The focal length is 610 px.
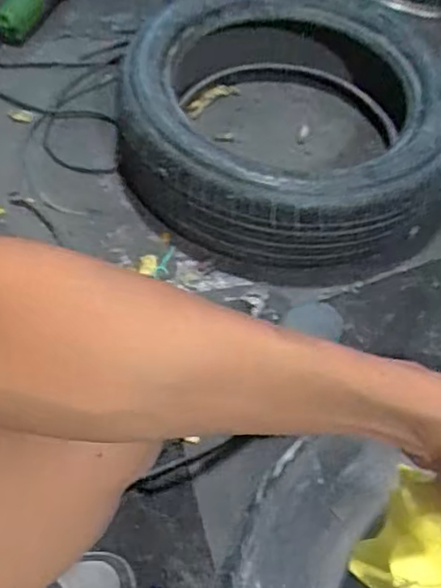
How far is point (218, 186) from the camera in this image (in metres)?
0.80

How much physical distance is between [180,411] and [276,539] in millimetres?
301

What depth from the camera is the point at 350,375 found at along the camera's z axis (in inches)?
10.78

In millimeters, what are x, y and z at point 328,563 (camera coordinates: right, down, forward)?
(93, 231, 514)

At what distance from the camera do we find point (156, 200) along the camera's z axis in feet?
2.94

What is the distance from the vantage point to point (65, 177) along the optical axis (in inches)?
40.67

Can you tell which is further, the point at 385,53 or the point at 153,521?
the point at 385,53

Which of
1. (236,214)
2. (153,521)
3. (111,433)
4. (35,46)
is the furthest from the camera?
(35,46)

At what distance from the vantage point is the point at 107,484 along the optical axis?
315 millimetres

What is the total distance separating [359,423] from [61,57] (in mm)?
1184

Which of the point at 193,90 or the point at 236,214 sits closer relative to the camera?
the point at 236,214

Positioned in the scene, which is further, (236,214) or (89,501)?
(236,214)

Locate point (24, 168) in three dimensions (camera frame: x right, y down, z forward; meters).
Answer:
(-0.336, -0.214, 1.056)

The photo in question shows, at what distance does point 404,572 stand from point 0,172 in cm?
98.0

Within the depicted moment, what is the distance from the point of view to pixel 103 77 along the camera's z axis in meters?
1.13

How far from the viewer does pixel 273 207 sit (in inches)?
31.42

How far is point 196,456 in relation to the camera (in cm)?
72.8

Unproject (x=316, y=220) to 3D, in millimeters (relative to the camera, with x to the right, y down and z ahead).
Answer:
(126, -95, 807)

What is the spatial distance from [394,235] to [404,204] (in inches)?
2.00

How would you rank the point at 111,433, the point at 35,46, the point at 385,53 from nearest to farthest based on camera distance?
the point at 111,433, the point at 385,53, the point at 35,46

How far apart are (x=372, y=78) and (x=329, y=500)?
0.77 meters

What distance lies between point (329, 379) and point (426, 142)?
0.64 metres

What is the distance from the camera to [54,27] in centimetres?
129.4
